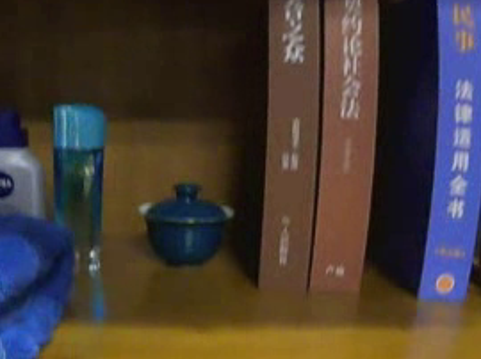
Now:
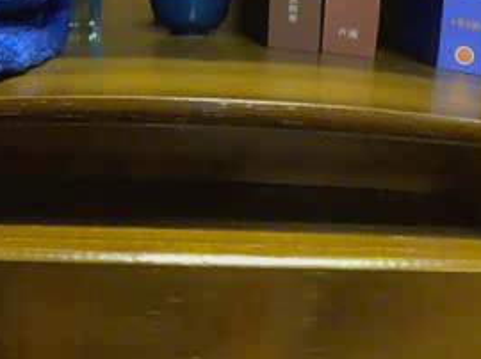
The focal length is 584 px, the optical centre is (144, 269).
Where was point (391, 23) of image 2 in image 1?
[376, 246]
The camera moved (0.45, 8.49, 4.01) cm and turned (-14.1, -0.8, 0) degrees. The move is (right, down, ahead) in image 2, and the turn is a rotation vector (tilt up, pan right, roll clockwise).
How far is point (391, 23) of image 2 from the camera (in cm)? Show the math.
Match in image 1: (376, 246)
Lens distortion: too large to triangulate
Depth by eye ≈ 40.8 cm
